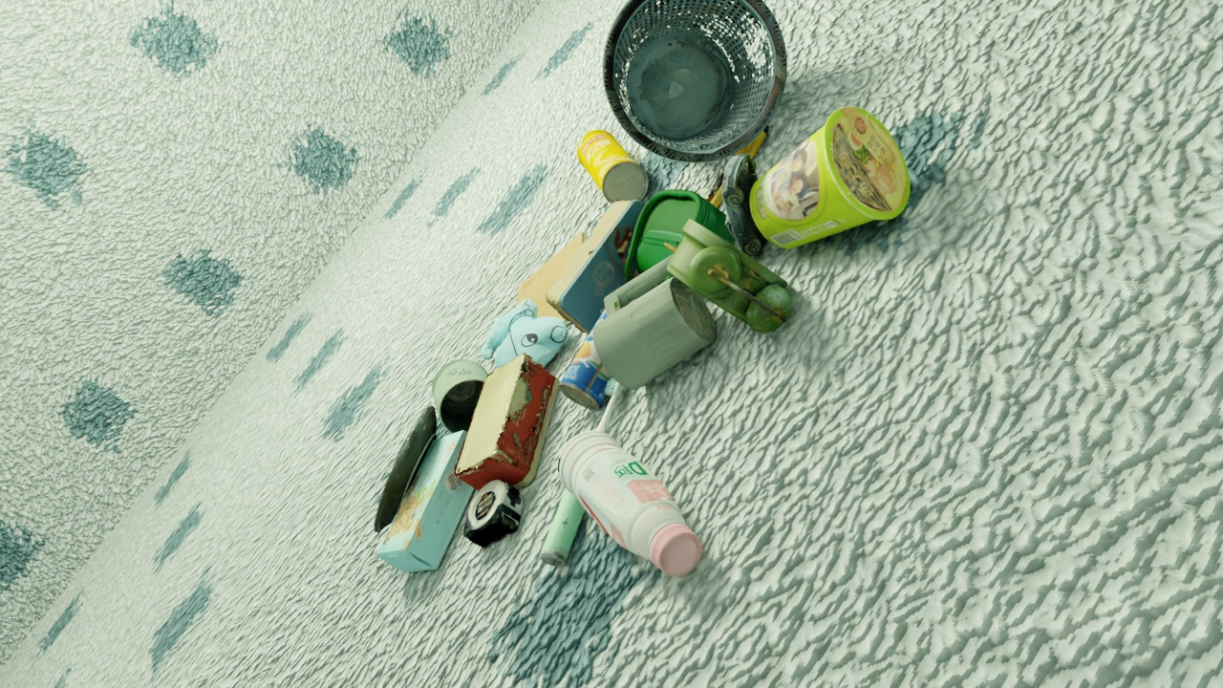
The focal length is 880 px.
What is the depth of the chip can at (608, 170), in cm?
135.4
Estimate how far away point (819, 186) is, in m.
0.789
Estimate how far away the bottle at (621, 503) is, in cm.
78.2
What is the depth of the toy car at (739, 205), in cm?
91.3
